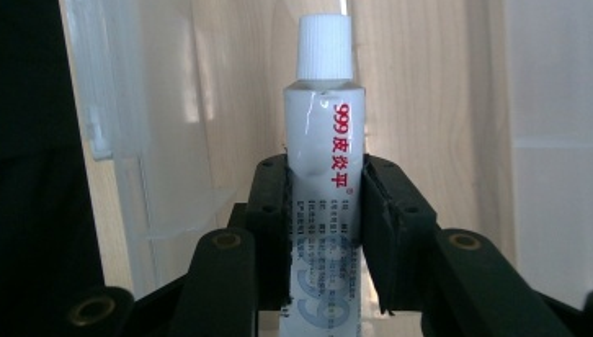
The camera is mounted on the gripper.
### Where along the depth axis is pixel (481, 213), counting from the camera? A rough figure will do.
22 cm.

### Find the depth of pixel (525, 59). A rough figure will do.
21 cm.

### Estimate the camera's range to the ribbed cap @ (325, 48). A rough figure will do.
9 cm.

### the camera and pixel (303, 334) less than 20 cm apart?
Yep.

### Taking pixel (115, 43) as the closer one, how much farther is pixel (164, 28)? A rough figure will do.
9 cm.

